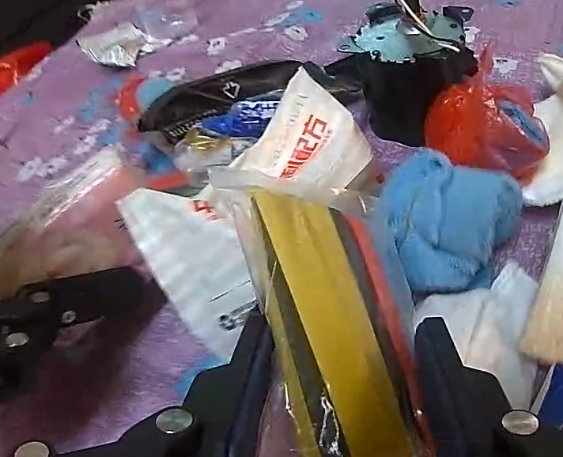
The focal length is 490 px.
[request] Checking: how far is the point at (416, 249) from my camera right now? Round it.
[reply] 17 cm
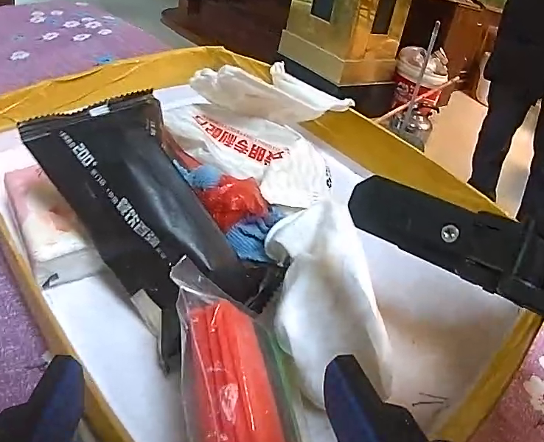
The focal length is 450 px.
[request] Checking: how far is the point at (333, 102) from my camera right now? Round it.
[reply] 28 cm
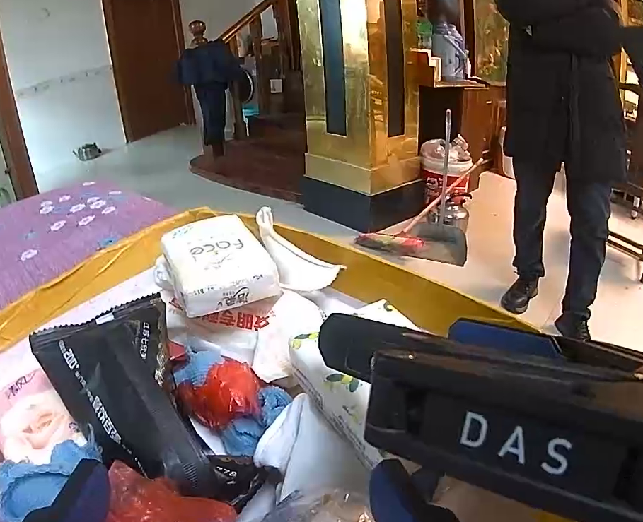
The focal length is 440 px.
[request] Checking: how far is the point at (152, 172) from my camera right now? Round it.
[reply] 335 cm
